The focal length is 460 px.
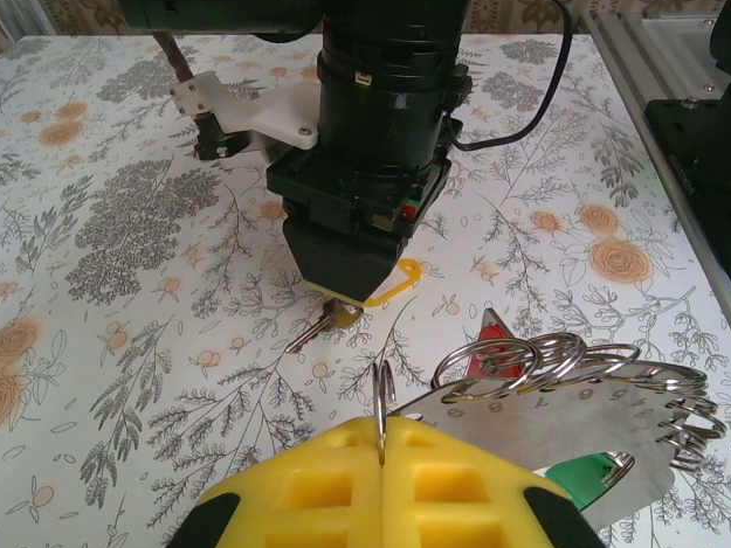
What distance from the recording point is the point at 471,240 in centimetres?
32.1

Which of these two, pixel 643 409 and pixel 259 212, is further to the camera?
pixel 259 212

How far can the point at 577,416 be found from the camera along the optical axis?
11.3 centimetres

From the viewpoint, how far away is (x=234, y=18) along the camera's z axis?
0.146 metres

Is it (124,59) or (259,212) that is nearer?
(259,212)

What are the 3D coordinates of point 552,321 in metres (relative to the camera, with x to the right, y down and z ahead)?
(0.114, 0.029, 0.274)

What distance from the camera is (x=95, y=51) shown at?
21.63 inches

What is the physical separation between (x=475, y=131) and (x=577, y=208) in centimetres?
12.1

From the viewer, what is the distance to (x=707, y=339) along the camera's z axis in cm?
26.0

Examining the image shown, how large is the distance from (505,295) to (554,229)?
0.073 metres

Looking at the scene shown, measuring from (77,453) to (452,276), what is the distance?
236 millimetres

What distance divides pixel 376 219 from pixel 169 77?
0.423 meters

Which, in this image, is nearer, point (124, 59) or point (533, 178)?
point (533, 178)

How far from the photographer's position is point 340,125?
0.183 meters

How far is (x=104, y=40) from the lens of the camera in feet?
1.872

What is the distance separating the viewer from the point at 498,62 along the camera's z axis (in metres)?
0.482

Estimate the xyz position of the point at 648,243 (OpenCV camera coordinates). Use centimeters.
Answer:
(19.6, -2.1, 30.9)
